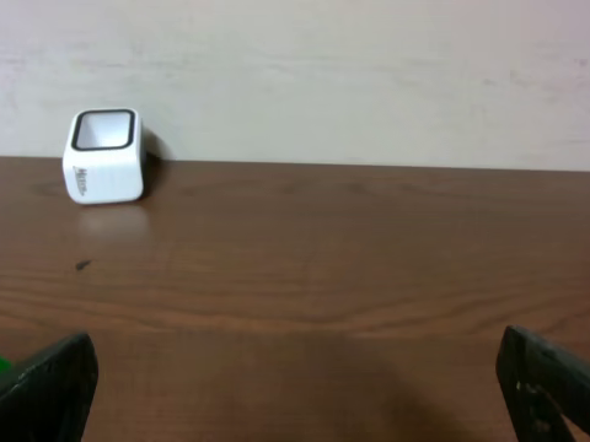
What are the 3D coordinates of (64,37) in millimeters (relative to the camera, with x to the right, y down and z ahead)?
(-309, -246, 524)

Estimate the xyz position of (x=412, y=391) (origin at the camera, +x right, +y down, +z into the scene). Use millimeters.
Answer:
(81, 117, 274)

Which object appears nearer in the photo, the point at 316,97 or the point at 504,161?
the point at 316,97

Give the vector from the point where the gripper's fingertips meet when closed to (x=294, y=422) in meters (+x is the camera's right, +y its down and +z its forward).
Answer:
(0.001, 0.094, 0.158)

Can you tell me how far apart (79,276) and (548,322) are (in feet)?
1.371

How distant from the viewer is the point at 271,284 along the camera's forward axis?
36.8 cm

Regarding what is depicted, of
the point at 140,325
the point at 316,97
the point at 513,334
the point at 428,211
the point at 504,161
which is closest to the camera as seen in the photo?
the point at 513,334

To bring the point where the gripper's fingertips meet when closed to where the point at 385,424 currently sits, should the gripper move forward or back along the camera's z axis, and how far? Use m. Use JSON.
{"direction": "forward", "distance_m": 0.159}

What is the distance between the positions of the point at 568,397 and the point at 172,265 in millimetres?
359

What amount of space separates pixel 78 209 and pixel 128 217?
71 mm

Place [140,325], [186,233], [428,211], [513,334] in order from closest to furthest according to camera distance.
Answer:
[513,334] < [140,325] < [186,233] < [428,211]

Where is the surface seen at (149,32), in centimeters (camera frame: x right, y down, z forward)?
(-19.3, -25.0, 52.1)

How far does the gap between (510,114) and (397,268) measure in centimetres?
34.2

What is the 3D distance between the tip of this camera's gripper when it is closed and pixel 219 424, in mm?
189

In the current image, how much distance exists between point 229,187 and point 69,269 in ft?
0.732

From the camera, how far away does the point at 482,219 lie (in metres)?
0.480

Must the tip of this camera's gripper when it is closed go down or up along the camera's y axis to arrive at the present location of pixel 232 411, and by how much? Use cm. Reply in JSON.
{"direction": "down", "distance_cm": 9.0}

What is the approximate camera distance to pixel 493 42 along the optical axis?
1.721 ft

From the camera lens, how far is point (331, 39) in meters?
0.525

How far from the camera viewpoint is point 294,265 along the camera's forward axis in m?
0.393

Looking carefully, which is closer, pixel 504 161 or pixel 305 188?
pixel 305 188

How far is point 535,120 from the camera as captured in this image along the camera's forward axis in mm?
578

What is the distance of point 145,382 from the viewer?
276 mm

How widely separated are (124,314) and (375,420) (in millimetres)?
213

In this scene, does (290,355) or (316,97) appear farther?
(316,97)

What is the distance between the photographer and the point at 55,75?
1.802ft

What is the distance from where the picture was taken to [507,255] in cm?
41.6
